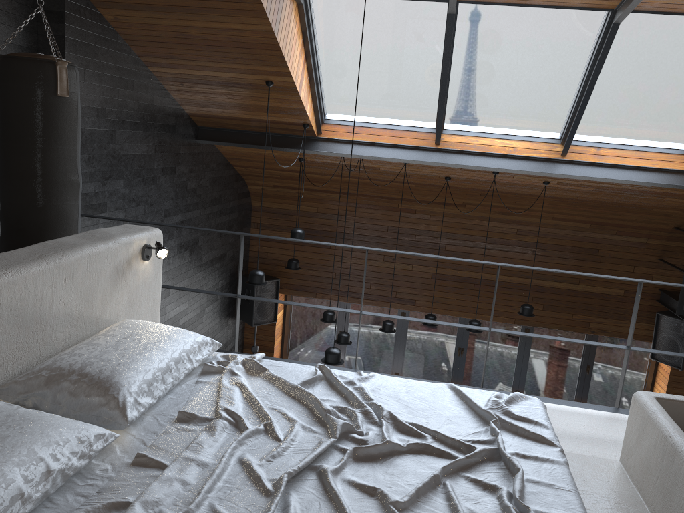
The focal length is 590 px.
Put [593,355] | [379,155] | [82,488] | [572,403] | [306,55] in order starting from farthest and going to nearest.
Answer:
[593,355], [379,155], [306,55], [572,403], [82,488]

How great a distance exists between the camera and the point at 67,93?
3305mm

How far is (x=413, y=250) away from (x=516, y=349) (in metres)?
2.32

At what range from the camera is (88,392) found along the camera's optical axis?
1.99 m

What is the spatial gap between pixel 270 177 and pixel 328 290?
1999 millimetres

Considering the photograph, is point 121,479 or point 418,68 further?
point 418,68

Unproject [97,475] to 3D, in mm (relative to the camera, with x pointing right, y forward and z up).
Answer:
(-712, 1724, -640)

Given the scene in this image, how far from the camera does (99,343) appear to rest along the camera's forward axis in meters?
2.28

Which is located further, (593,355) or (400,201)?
(593,355)

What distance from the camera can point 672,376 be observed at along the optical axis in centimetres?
849

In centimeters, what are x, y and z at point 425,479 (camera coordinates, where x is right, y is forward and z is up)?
(25, 180, -68)

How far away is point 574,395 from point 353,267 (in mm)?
3990

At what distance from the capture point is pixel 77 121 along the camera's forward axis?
341cm

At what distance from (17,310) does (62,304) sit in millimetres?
259

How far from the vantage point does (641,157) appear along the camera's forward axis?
607 cm

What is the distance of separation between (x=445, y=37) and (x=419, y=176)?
2.38m

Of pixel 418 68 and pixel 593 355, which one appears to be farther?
pixel 593 355

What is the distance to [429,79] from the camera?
19.3 ft

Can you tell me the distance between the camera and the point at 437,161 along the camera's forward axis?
635 cm

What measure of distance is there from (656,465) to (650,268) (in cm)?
653

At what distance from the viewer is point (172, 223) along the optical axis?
6.36m

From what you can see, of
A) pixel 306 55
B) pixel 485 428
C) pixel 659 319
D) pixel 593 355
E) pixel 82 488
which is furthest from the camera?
pixel 593 355

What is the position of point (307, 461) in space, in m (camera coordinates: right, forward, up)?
(-0.11, 1.84, -0.64)
